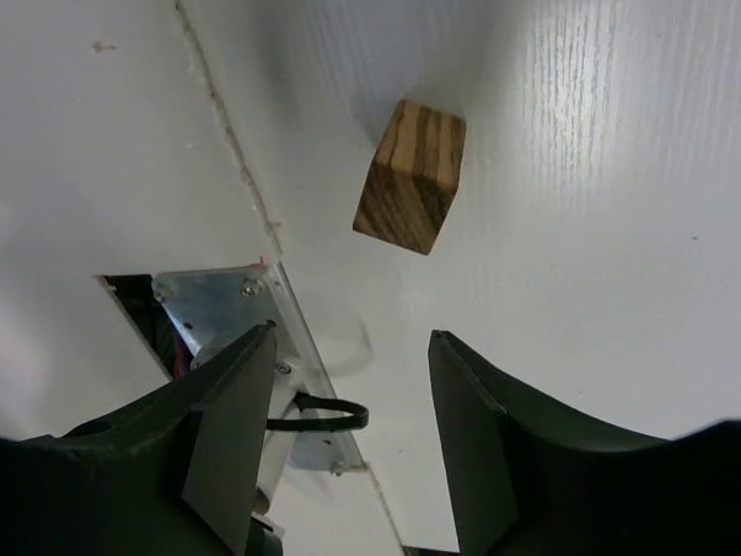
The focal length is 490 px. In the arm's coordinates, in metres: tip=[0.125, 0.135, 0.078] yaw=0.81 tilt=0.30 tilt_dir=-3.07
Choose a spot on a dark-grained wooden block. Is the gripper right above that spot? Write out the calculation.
Dark-grained wooden block: pixel (409, 192)
Going straight down, the gripper lands at: (395, 190)
Offset right in the picture ≈ 0.012 m
Offset up in the picture ≈ 0.031 m
Picture right, in the arm's axes = (cos(yaw), sin(yaw)) = (cos(0.81), sin(0.81)) = (0.689, 0.724)
Picture up, in the arm's axes = (-sin(yaw), cos(yaw)) = (-0.724, 0.689)
Move = offset right × picture right + offset up × picture up = 0.012 × (0.689, 0.724) + 0.031 × (-0.724, 0.689) = (-0.014, 0.030) m
New position = tip + move = (0.125, 0.135) + (-0.014, 0.030) = (0.111, 0.165) m
Length of the move = √((-0.014)² + 0.030²) = 0.033 m
Lined up (within 0.02 m)? 0.033 ≥ 0.02, so no
